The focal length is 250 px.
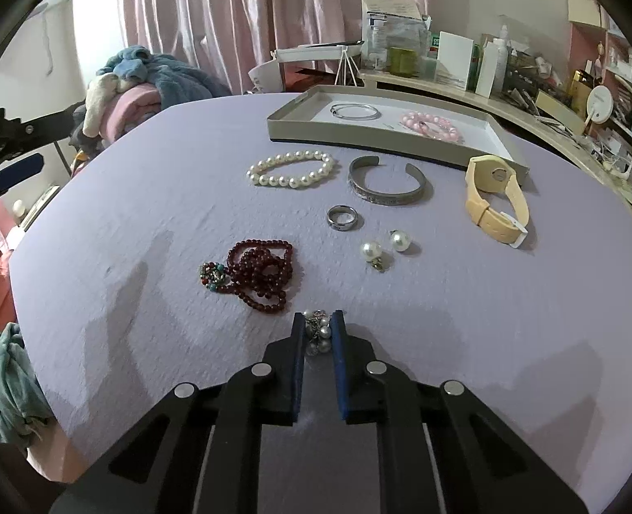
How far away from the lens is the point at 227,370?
115 millimetres

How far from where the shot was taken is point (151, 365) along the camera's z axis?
4.52 inches

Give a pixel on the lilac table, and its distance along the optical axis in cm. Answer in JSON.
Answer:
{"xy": [442, 360], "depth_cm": 11.1}

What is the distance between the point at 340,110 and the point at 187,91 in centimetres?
87.0

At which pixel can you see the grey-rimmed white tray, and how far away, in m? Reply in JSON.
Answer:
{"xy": [303, 128], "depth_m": 0.245}

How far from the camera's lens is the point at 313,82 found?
2.270ft

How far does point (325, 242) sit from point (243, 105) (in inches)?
15.11

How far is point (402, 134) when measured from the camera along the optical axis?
21.4cm

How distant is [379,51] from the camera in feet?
1.77

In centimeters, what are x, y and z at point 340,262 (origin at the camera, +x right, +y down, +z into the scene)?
(1.5, 0.3, 15.5)

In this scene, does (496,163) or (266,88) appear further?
(266,88)

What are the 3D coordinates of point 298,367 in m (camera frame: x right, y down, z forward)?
(-0.006, 0.038, 0.082)

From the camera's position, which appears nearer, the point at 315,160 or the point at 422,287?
the point at 422,287

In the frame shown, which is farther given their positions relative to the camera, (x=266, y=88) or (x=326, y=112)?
(x=266, y=88)

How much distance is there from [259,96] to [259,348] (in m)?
0.48

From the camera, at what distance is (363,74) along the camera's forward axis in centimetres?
56.7

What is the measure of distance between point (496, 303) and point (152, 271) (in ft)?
0.77

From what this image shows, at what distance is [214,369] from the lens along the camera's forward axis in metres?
0.12

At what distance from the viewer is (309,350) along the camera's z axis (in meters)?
0.12
